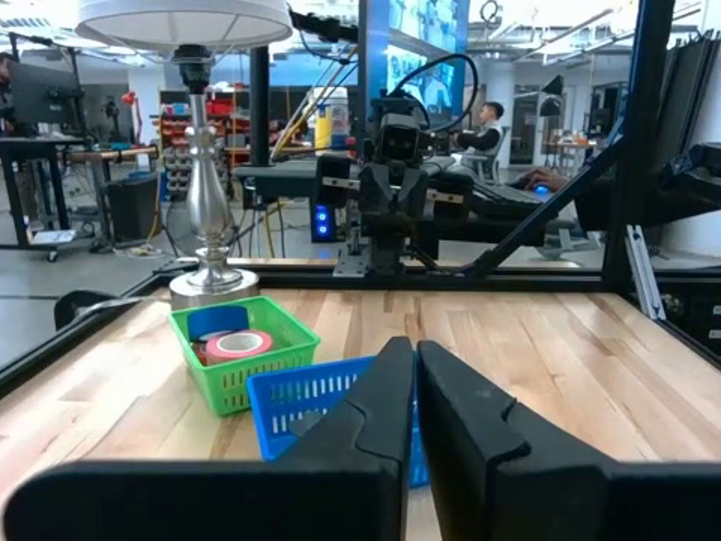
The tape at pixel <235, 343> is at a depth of 0.49 m.
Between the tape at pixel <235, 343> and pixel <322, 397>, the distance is 0.14 m.
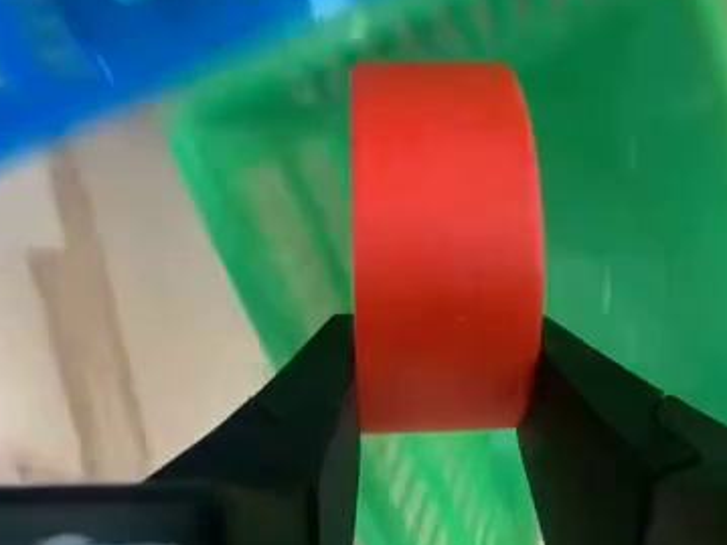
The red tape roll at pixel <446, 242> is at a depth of 0.09 m.
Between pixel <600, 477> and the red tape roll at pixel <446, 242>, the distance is 0.03 m.
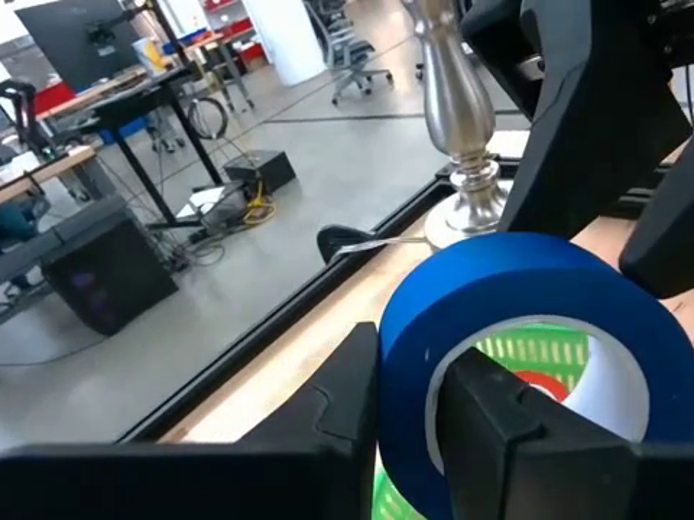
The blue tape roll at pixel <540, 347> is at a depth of 0.30 m.
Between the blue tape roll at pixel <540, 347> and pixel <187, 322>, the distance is 2.40 m.
